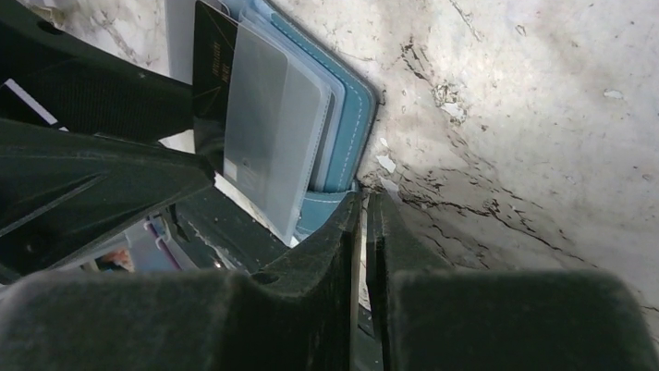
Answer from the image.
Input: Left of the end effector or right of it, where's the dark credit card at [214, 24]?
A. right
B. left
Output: B
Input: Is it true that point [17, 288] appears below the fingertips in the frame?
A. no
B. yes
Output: B
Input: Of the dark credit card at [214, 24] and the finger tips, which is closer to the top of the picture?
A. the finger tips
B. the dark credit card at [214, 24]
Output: B
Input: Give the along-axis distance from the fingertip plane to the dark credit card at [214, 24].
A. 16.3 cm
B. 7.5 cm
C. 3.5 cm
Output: B
